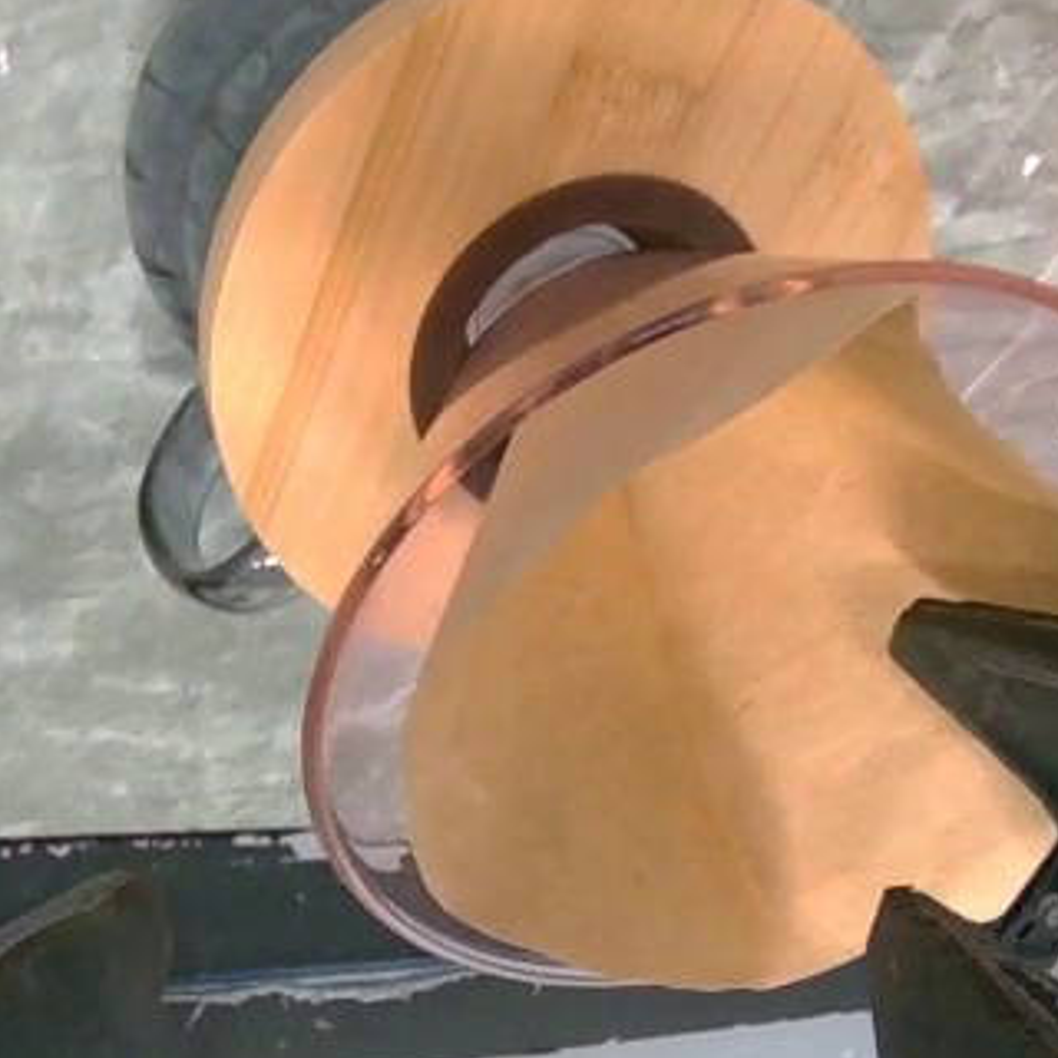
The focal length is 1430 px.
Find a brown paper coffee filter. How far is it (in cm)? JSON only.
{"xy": [686, 765], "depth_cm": 18.7}
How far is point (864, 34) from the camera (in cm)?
32.1
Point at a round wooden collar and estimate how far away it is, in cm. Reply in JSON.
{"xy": [610, 71], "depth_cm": 19.6}
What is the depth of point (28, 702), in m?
0.364
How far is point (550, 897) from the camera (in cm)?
17.7
